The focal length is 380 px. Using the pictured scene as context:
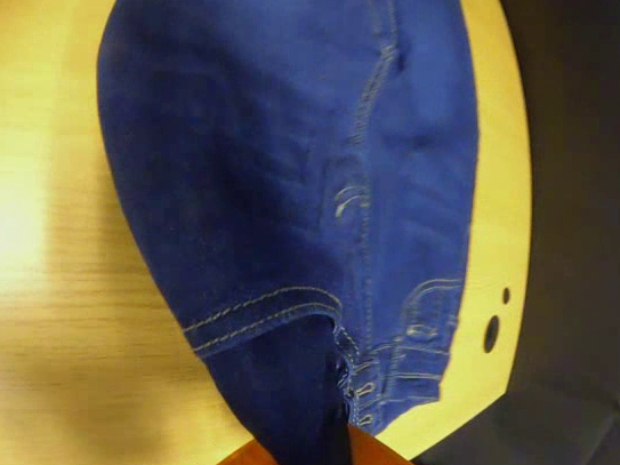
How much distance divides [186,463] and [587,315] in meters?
0.540

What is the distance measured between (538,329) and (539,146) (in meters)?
0.336

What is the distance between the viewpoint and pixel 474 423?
53.1 cm

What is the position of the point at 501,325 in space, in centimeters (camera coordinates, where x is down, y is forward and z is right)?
(14.4, 45.3, 27.4)

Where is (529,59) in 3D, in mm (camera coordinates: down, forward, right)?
(-351, 487, 377)

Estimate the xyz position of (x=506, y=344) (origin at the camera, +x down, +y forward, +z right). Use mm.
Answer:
(187, 476, 301)

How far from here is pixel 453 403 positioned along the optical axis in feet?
1.246

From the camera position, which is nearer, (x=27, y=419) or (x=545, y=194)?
(x=27, y=419)

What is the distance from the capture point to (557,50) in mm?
428

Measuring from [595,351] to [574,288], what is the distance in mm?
113

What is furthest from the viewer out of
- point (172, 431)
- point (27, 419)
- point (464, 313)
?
point (464, 313)

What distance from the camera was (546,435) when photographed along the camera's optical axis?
0.414 m

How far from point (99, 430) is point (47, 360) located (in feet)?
0.155

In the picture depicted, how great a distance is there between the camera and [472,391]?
412 millimetres

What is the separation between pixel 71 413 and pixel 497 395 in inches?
23.27

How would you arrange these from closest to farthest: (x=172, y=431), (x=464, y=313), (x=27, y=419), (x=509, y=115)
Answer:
(x=27, y=419) → (x=172, y=431) → (x=464, y=313) → (x=509, y=115)

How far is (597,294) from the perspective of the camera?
399 mm

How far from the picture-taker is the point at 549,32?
1.416 feet

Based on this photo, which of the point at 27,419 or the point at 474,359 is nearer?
the point at 27,419

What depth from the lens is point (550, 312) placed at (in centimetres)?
46.9

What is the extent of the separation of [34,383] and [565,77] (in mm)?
709

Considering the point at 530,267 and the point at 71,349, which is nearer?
the point at 71,349

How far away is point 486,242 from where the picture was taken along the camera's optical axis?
398mm
